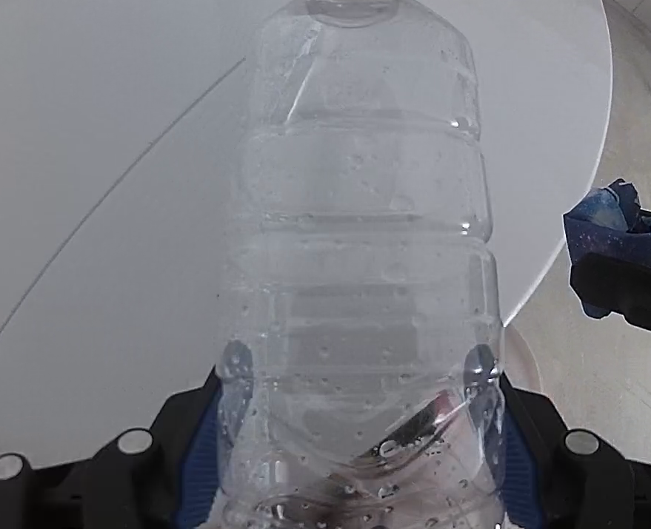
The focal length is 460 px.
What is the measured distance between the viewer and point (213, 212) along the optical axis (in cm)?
27.2

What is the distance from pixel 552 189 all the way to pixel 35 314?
370 mm

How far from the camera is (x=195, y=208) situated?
0.27 meters

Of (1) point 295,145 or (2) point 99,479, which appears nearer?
(2) point 99,479

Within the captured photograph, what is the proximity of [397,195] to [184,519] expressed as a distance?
3.09 inches

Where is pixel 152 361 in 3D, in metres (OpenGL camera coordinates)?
(-0.099, -0.056, -0.245)

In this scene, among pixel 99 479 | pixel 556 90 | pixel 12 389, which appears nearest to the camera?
pixel 99 479

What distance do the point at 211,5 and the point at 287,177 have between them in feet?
0.97

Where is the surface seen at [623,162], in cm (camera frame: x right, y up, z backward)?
(101.5, 34.4, -129.4)

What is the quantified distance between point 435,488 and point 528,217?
10.47 inches

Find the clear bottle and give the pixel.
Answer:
(364, 238)

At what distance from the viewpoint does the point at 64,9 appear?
0.30 meters

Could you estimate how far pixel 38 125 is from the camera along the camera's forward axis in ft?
0.88

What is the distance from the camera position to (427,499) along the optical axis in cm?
8.3

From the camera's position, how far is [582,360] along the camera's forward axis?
108.7 cm

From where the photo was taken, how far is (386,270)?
0.306 ft

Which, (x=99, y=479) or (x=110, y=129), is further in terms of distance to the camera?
(x=110, y=129)

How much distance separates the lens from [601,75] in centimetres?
36.2
